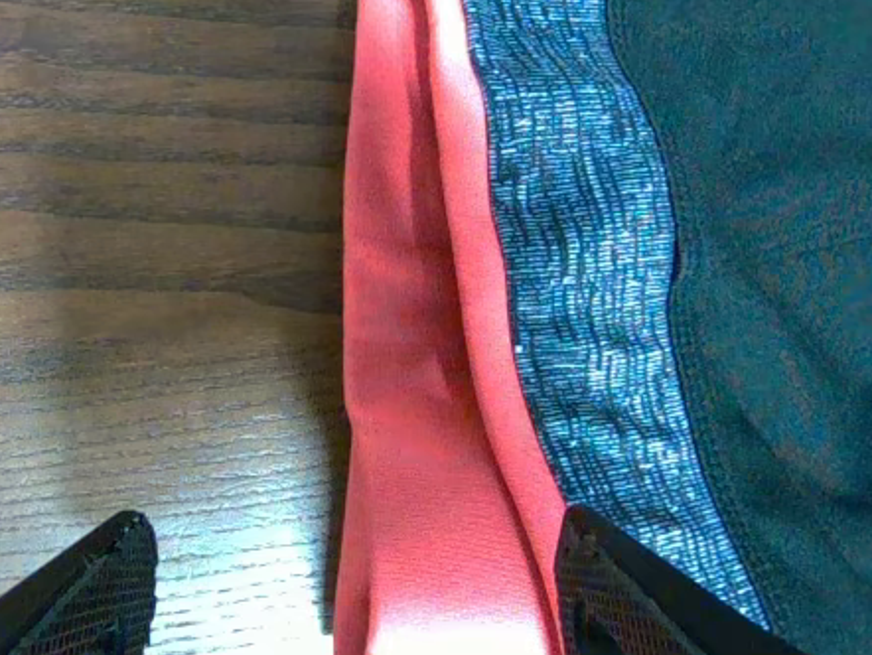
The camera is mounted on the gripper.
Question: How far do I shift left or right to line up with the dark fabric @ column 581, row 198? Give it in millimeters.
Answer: 52 mm to the right.

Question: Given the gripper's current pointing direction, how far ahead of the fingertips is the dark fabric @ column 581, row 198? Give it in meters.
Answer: Approx. 0.06 m.

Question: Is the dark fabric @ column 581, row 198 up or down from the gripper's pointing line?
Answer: Up.

